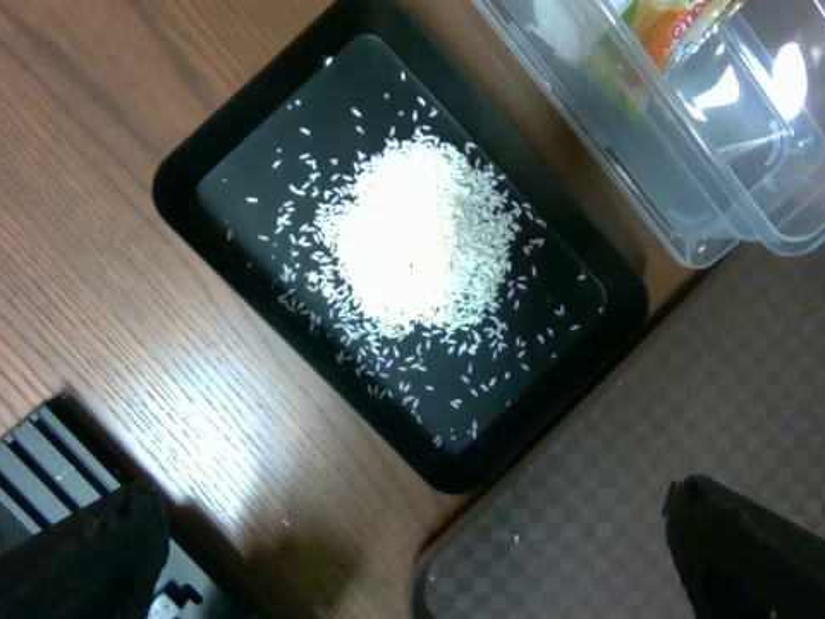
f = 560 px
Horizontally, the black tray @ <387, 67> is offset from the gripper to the left.
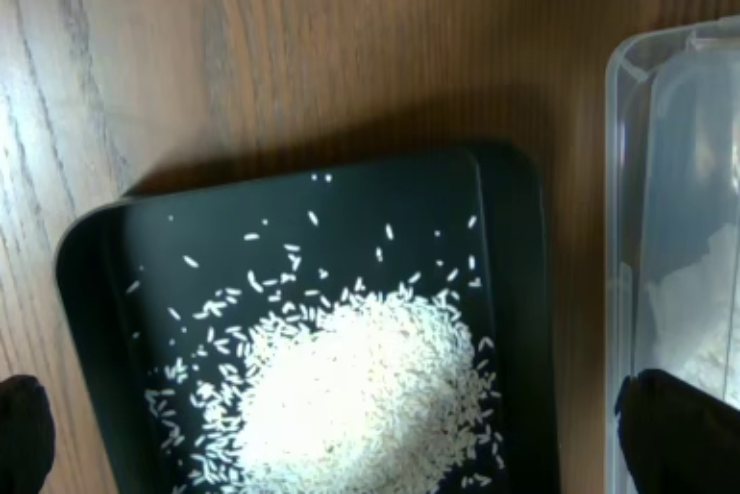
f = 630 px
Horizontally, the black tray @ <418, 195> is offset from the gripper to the right.
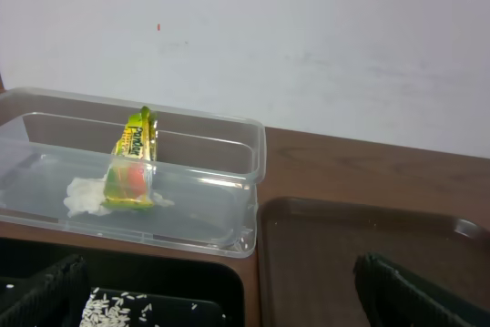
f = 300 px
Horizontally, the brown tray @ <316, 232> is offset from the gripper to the right.
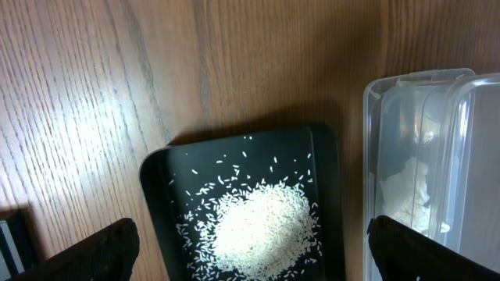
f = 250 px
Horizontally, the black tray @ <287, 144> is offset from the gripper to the right.
